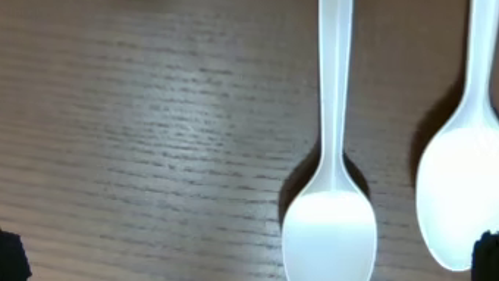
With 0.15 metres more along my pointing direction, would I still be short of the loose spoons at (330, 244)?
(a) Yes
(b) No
b
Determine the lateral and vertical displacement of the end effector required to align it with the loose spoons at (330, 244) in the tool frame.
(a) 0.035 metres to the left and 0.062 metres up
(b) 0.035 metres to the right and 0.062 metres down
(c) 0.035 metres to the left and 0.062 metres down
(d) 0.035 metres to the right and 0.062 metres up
b
